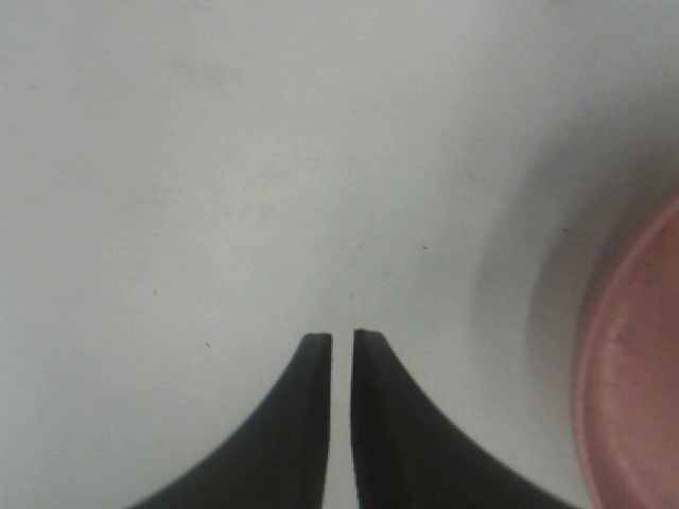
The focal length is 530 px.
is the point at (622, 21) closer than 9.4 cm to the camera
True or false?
false

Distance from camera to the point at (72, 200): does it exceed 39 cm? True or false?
false

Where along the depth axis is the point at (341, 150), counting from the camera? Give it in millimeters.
214 mm

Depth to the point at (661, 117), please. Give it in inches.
7.9 in

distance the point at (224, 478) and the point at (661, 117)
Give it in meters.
0.204 m

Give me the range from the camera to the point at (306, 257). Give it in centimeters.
22.1 cm

